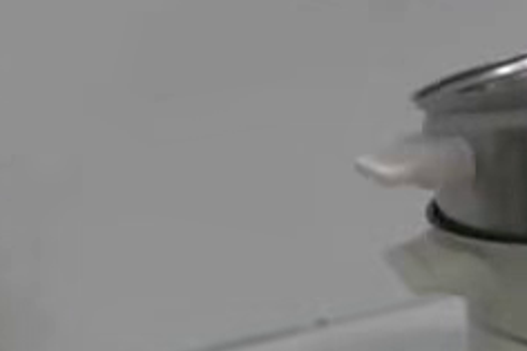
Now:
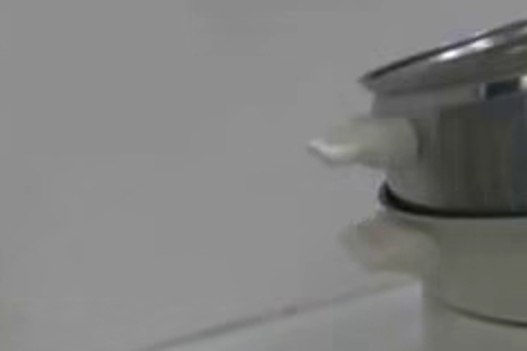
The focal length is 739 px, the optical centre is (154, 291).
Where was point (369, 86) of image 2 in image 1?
[420, 103]
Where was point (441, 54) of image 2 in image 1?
[494, 70]
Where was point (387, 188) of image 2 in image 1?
[436, 207]
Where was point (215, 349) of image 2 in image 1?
out of view
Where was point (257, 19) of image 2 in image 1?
[299, 27]
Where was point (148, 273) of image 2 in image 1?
[179, 281]
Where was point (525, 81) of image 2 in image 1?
out of view
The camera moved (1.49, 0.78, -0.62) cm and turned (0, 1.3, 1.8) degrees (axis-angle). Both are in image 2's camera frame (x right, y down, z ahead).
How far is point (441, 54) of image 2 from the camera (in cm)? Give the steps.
Same point in image 1: (494, 70)
Lens distortion: small
Corrected for the turn = (494, 70) rotated by (0, -1.3, -1.8) degrees = (467, 62)
Parallax in x = 467 - 441 = 26 px
Pixels from centre = 467 - 154 = 313 px
Depth = (focal length * move right - pixels from centre * move ahead) / parallax = (739 * 1.49 - 313 * (-0.62)) / 26 = (1101.11 - (-194.06)) / 26 = 1295.17 / 26 = 49.8 cm
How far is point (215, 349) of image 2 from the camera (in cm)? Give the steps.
Same point in image 1: out of view, so can't triangulate
Estimated depth: about 72.5 cm
